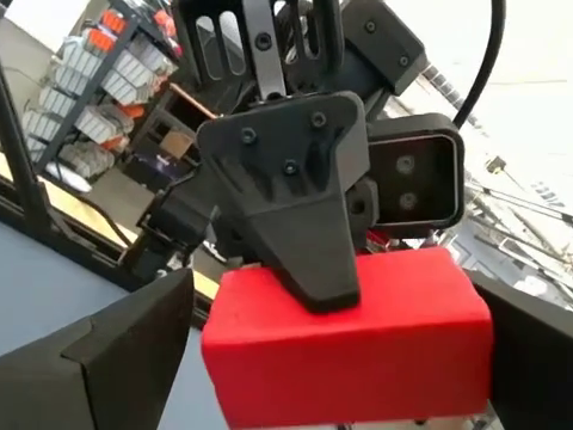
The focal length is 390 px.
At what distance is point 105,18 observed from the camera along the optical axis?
2.12 m

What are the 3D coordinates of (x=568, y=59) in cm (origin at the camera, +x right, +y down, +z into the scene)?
(204.3, -112.8, 280.3)

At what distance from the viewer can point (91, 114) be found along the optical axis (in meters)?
2.31

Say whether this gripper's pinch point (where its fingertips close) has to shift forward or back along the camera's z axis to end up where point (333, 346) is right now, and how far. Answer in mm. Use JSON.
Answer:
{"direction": "back", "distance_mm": 30}

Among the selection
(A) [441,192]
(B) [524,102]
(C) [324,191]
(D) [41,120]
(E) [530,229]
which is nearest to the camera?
(C) [324,191]

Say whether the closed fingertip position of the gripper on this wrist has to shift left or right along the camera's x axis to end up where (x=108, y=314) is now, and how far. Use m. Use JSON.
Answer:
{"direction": "left", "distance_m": 0.044}

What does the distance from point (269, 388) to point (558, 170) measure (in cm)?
455.9

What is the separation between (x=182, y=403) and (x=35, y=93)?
2453 millimetres

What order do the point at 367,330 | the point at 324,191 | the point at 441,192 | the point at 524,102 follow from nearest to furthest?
1. the point at 367,330
2. the point at 324,191
3. the point at 441,192
4. the point at 524,102

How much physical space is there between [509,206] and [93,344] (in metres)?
5.08

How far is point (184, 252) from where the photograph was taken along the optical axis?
0.54 meters

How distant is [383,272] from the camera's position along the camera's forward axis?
92 mm

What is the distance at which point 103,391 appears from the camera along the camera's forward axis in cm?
6.2

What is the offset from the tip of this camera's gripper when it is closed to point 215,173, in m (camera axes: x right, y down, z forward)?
(-0.032, -0.032, 0.015)

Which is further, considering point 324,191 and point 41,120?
point 41,120

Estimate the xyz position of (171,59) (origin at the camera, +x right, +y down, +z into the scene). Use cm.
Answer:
(-72.0, -97.3, 240.4)

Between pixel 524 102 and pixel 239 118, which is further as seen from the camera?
pixel 524 102

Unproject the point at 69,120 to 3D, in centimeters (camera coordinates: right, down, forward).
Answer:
(-126.0, -55.2, 222.4)

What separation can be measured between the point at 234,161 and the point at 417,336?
78mm

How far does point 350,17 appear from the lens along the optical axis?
20.9 centimetres

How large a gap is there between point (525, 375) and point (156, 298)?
0.253 ft

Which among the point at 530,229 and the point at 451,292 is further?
the point at 530,229

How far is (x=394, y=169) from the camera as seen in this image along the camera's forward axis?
18.2 centimetres

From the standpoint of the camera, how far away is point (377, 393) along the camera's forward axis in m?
0.08

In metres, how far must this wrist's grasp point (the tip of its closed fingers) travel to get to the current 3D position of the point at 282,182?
0.03

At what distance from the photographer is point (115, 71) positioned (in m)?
2.20

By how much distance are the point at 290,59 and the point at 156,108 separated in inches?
140.49
